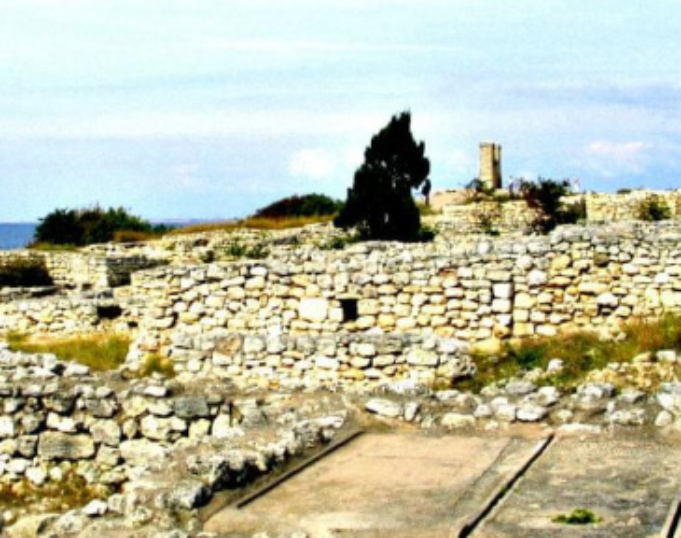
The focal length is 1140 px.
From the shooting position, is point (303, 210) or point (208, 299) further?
point (303, 210)

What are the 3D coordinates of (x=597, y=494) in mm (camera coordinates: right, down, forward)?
(1553, 1357, 6967)

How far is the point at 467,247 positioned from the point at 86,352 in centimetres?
641

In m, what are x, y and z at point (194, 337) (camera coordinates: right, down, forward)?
(-1.87, 0.87, 14.60)

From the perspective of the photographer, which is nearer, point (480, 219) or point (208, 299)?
point (208, 299)

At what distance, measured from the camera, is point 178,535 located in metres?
6.41

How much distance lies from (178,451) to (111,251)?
2649 centimetres

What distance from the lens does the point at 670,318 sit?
47.0 ft

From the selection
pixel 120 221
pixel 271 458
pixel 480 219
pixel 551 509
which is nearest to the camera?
pixel 551 509

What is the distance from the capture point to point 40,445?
10125 millimetres

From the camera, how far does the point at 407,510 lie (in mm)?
6761

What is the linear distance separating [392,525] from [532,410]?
259 centimetres

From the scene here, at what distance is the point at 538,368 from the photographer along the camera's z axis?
507 inches

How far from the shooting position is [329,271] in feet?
52.0

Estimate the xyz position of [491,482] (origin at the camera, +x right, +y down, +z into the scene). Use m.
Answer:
(0.95, 1.35, 7.27)

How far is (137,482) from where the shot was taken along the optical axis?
7.46m

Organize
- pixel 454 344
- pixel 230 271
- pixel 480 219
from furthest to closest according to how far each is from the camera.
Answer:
pixel 480 219
pixel 230 271
pixel 454 344

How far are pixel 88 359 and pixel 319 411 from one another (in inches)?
347

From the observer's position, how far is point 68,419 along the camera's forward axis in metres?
10.0

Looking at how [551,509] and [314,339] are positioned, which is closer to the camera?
[551,509]

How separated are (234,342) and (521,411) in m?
6.01

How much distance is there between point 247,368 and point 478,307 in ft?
11.1

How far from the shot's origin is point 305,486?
7.48 metres
